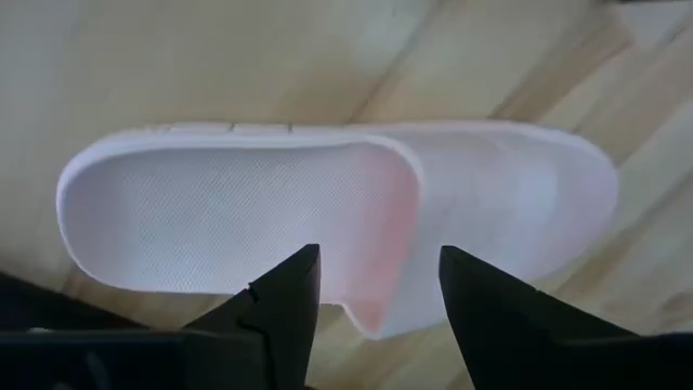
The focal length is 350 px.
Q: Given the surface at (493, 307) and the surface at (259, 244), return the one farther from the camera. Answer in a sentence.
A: When the surface at (493, 307) and the surface at (259, 244) are compared by camera distance, the farther is the surface at (259, 244).
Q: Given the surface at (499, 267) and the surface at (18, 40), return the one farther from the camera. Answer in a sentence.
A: When the surface at (499, 267) and the surface at (18, 40) are compared by camera distance, the farther is the surface at (499, 267).
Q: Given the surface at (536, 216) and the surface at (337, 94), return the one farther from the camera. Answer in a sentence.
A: When the surface at (536, 216) and the surface at (337, 94) are compared by camera distance, the farther is the surface at (536, 216).
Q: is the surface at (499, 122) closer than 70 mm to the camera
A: Nope
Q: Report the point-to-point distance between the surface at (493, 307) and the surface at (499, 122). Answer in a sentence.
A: In the real scene, the surface at (493, 307) and the surface at (499, 122) are separated by 125 mm, point to point.
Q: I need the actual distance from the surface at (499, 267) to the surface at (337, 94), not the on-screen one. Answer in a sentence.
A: Going straight from the surface at (499, 267) to the surface at (337, 94) covers 141 mm.
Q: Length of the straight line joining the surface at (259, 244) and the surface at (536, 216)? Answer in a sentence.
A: The real-world distance between the surface at (259, 244) and the surface at (536, 216) is approximately 155 mm.
